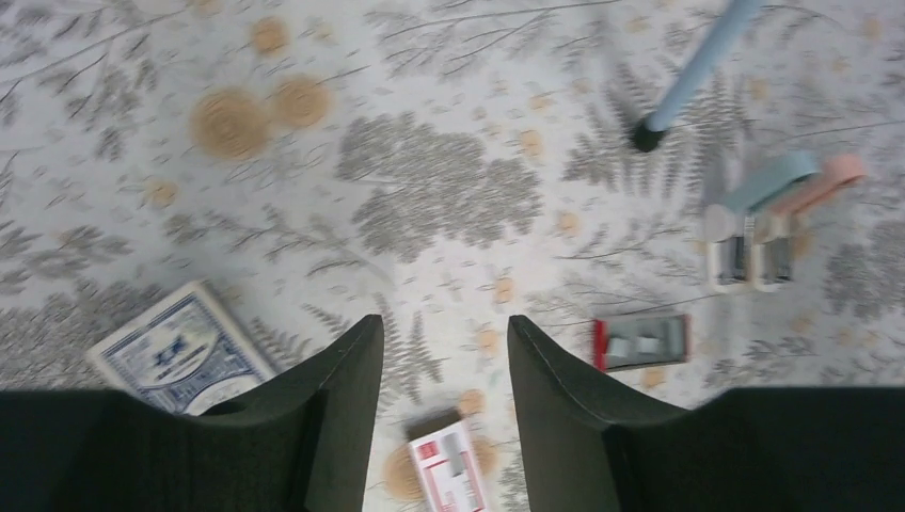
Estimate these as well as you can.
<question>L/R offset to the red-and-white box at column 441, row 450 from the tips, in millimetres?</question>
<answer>Left: 6 mm.</answer>
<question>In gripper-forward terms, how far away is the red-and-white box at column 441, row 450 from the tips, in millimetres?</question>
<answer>About 11 mm.</answer>
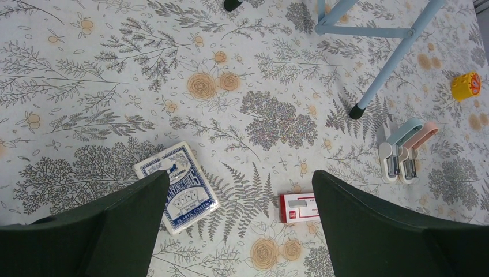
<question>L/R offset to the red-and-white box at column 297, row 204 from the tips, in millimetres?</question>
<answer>Right: 72 mm.</answer>
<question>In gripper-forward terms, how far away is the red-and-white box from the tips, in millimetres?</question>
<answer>About 67 mm.</answer>
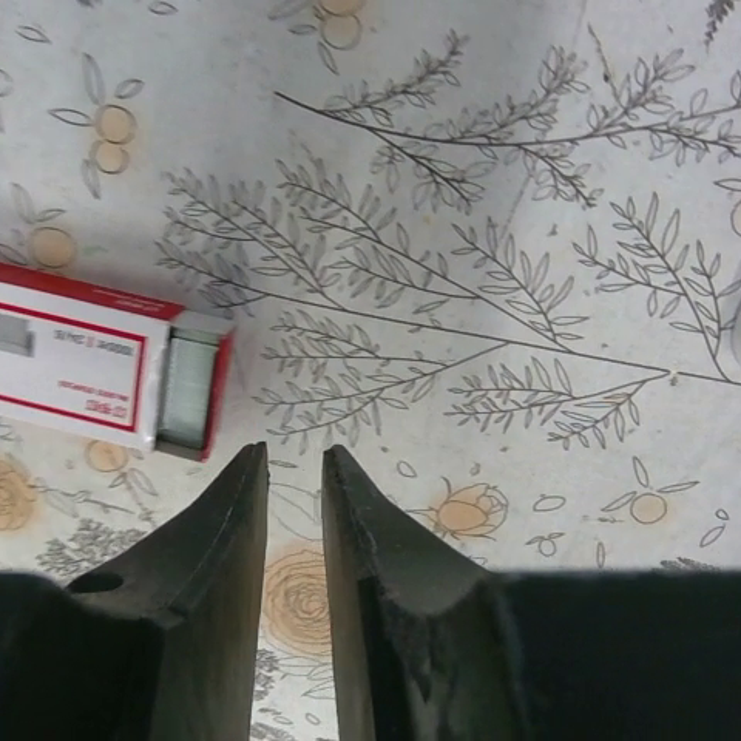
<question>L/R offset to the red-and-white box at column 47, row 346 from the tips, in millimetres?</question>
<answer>Left: 62 mm.</answer>
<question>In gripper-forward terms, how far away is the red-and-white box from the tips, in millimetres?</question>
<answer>About 32 mm.</answer>
